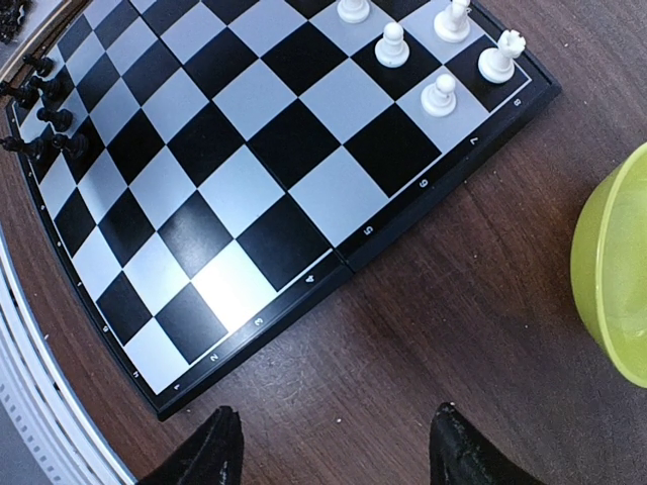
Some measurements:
Tell me the along-axis distance from the gripper's tips to the yellow-green bowl at pixel x=623, y=272.
5.9 cm

How far do the arm's fingertips sit from the board at pixel x=261, y=157?
11.5 cm

Exercise: find the lateral displacement from the fingertips to the yellow-green bowl at pixel x=623, y=272.
Right by 16.0 cm

In the image, to point at the yellow-green bowl at pixel x=623, y=272, up or down for the end effector?
Up

